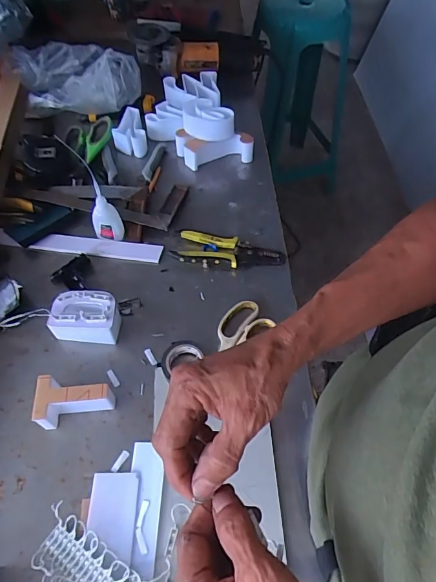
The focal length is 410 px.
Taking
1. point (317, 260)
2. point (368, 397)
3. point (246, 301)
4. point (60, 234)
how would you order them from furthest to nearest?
point (317, 260)
point (60, 234)
point (246, 301)
point (368, 397)

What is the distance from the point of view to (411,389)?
0.961 feet

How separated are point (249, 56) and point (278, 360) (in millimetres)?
808

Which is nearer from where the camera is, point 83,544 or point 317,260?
point 83,544

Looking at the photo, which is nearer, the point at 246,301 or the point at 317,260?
the point at 246,301

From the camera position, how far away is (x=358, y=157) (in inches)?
69.21

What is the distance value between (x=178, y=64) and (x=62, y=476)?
0.784 meters

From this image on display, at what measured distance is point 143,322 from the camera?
1.896 ft

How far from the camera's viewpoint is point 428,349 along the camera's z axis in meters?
0.308

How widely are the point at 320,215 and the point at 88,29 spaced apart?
1.083 meters

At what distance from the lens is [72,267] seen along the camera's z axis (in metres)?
0.616

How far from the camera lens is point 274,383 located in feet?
0.984

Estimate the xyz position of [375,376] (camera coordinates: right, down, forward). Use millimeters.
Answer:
(128, 70, 336)

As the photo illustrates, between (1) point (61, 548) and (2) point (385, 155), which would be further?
(2) point (385, 155)

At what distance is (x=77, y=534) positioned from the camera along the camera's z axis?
1.422ft

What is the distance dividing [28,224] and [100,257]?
129 mm

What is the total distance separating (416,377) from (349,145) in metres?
1.660

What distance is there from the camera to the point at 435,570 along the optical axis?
23.3 centimetres

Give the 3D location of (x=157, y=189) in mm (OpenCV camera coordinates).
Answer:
(-106, -178, 723)

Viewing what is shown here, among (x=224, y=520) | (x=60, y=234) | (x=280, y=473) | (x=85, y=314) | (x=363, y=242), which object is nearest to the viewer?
(x=224, y=520)

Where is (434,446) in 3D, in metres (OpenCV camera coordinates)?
(0.130, 0.093, 0.248)

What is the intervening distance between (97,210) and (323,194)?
130.2cm

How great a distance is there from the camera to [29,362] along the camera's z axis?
1.798 feet
